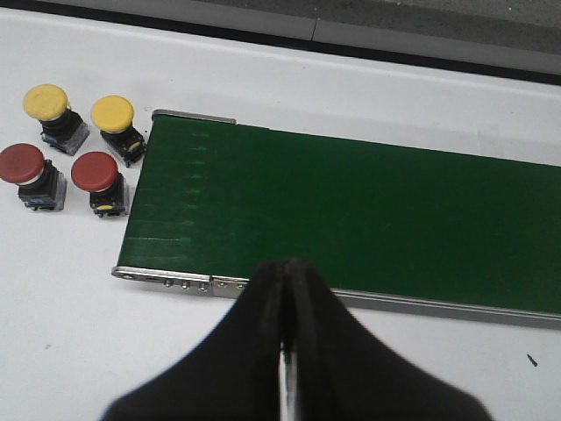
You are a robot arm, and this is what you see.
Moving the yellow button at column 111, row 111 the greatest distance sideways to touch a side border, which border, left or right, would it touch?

right

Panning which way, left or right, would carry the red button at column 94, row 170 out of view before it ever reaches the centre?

right

